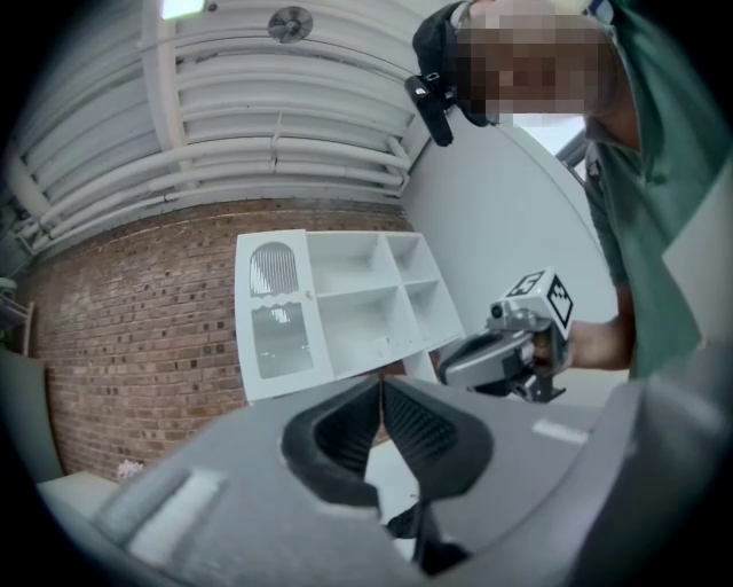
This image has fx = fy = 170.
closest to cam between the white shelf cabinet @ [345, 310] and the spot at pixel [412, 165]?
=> white shelf cabinet @ [345, 310]
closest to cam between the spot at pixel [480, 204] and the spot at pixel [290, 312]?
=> spot at pixel [290, 312]
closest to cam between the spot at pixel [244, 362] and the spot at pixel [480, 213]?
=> spot at pixel [244, 362]
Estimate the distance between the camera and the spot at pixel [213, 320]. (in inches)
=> 28.1
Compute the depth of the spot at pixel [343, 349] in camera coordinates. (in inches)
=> 32.8
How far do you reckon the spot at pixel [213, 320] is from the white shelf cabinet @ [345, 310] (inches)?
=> 28.2
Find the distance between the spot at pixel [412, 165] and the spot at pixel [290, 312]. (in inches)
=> 65.6
